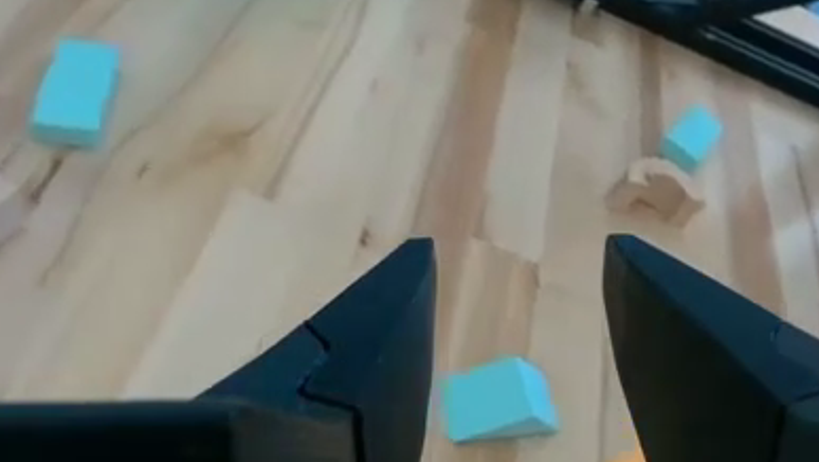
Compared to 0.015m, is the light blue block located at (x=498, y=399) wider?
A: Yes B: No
A
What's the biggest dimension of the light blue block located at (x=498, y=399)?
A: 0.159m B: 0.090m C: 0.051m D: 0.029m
C
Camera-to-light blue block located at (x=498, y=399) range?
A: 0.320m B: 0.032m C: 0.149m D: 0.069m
A
